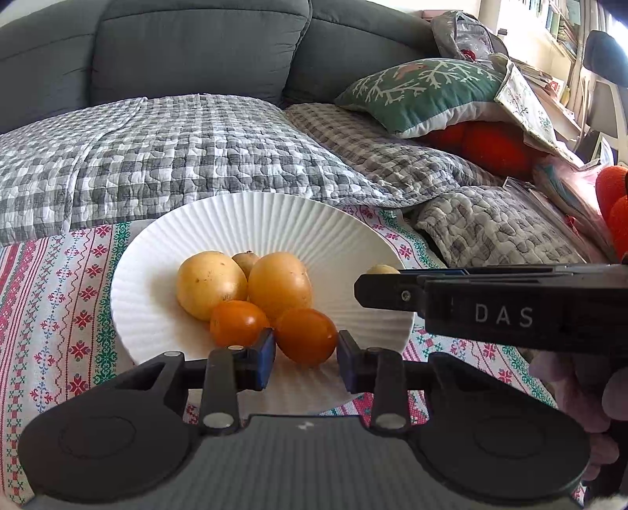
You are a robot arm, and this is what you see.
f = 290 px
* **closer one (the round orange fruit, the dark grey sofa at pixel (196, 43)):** The round orange fruit
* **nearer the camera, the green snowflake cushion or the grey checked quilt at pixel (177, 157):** The grey checked quilt
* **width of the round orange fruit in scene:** 0.034 metres
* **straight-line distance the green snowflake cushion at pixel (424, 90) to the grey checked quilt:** 0.390 metres
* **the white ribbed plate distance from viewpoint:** 0.257 metres
